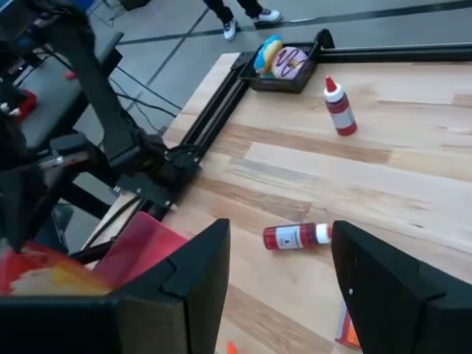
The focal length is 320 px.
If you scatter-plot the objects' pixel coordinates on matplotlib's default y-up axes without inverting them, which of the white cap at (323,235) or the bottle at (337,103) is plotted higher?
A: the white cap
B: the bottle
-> A
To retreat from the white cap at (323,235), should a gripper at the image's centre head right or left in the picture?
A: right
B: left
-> B
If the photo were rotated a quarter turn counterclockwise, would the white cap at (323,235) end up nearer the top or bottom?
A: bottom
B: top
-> B
